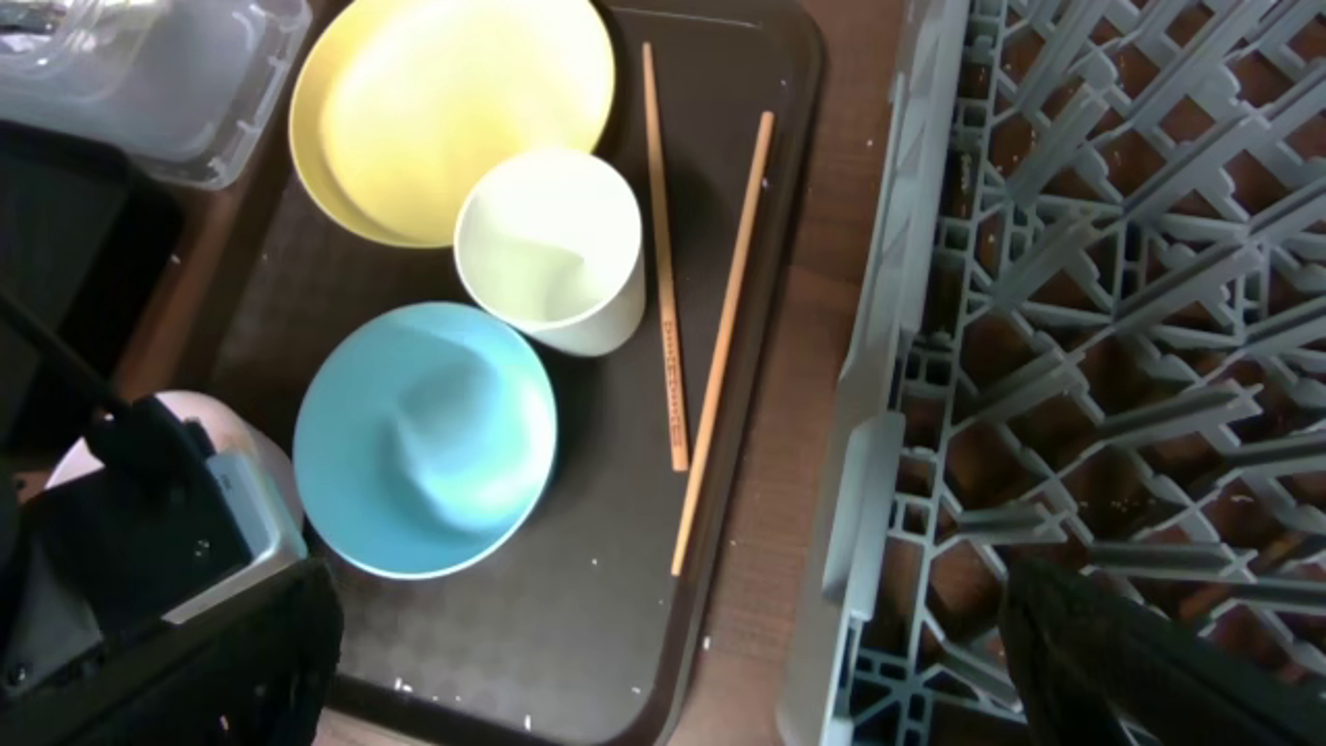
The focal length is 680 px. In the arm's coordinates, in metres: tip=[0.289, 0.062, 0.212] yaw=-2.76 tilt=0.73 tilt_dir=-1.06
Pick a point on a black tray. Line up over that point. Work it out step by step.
Black tray: at (531, 649)
Going straight down, the gripper lands at: (716, 586)
Gap right in the picture ~ -0.085 m
Gap up in the picture ~ -0.029 m
Picture right, in the arm's axes = (cos(yaw), sin(yaw)) = (cos(-2.76), sin(-2.76)) = (-0.928, -0.372)
Picture up, in the arm's axes = (-sin(yaw), cos(yaw)) = (0.372, -0.928)
Move = gap right * picture right + gap up * picture up = -0.085 * (-0.928, -0.372) + (-0.029) * (0.372, -0.928) = (0.068, 0.059) m
Goal = tip + move = (0.289, 0.062) + (0.068, 0.059) = (0.357, 0.121) m
Distance to move = sqrt(0.068**2 + 0.059**2) = 0.090 m
Lined up to begin with (within 0.02 m)? 0.090 >= 0.02, so no
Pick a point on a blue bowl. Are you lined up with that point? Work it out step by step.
Blue bowl: at (425, 432)
Going straight down, the gripper lands at: (716, 586)
Gap right in the picture ~ -0.143 m
Gap up in the picture ~ 0.073 m
Picture right, in the arm's axes = (cos(yaw), sin(yaw)) = (cos(-2.76), sin(-2.76)) = (-0.928, -0.372)
Picture up, in the arm's axes = (-sin(yaw), cos(yaw)) = (0.372, -0.928)
Move = gap right * picture right + gap up * picture up = -0.143 * (-0.928, -0.372) + 0.073 * (0.372, -0.928) = (0.160, -0.015) m
Goal = tip + move = (0.289, 0.062) + (0.160, -0.015) = (0.449, 0.047) m
Distance to move = sqrt(0.160**2 + (-0.015)**2) = 0.161 m
Lined up (within 0.02 m)? 0.161 >= 0.02, so no
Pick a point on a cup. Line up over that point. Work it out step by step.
Cup: at (550, 257)
Going straight down, the gripper lands at: (716, 586)
Gap right in the picture ~ -0.079 m
Gap up in the picture ~ 0.158 m
Picture right, in the arm's axes = (cos(yaw), sin(yaw)) = (cos(-2.76), sin(-2.76)) = (-0.928, -0.372)
Picture up, in the arm's axes = (-sin(yaw), cos(yaw)) = (0.372, -0.928)
Move = gap right * picture right + gap up * picture up = -0.079 * (-0.928, -0.372) + 0.158 * (0.372, -0.928) = (0.132, -0.117) m
Goal = tip + move = (0.289, 0.062) + (0.132, -0.117) = (0.421, -0.055) m
Distance to move = sqrt(0.132**2 + (-0.117)**2) = 0.176 m
Lined up to begin with (within 0.02 m)? 0.176 >= 0.02, so no
